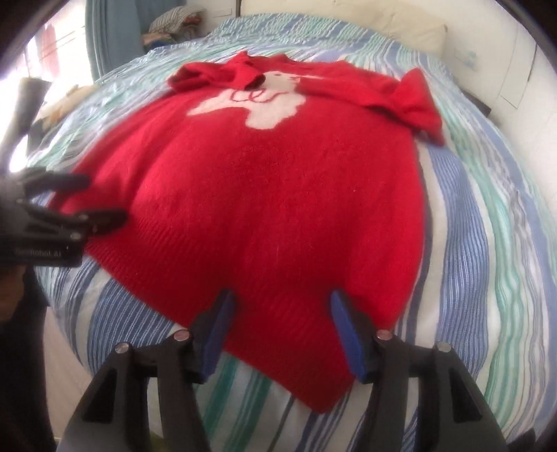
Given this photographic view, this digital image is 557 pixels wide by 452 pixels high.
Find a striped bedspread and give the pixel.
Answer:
(469, 226)

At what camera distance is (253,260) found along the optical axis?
0.11 metres

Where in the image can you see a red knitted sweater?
(278, 191)

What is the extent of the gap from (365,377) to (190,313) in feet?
0.28

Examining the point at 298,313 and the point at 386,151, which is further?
the point at 386,151

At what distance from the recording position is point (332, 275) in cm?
10.7

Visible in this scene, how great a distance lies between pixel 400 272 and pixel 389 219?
33 mm

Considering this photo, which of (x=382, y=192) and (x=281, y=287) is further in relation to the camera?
(x=382, y=192)

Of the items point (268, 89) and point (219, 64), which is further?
point (219, 64)

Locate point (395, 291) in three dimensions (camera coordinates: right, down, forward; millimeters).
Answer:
(60, 28, 99)

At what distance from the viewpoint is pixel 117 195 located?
0.418 ft

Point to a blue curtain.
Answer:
(111, 35)

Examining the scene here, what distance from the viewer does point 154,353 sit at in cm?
6.2

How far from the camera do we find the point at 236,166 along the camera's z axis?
131mm

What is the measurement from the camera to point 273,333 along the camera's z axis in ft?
0.31

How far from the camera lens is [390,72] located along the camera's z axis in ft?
1.09

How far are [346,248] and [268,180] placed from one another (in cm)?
6.0

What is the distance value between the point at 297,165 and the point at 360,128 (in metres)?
0.09

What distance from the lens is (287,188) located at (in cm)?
12.4

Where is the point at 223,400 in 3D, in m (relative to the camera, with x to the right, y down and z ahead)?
(-0.028, 0.078, 0.078)
